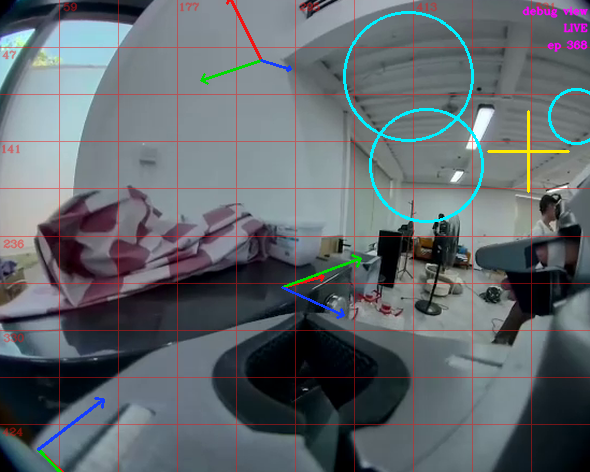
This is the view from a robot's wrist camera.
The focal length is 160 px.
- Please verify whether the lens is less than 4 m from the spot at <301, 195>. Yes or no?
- yes
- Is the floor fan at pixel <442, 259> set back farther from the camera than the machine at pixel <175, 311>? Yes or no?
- yes
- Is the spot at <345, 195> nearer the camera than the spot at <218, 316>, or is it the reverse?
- the spot at <218, 316>
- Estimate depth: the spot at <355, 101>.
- 1.84 m
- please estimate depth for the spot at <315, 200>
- 1.61 m
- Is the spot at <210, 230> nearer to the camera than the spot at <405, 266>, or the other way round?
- the spot at <210, 230>
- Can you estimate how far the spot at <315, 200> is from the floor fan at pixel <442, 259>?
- 1.83 m
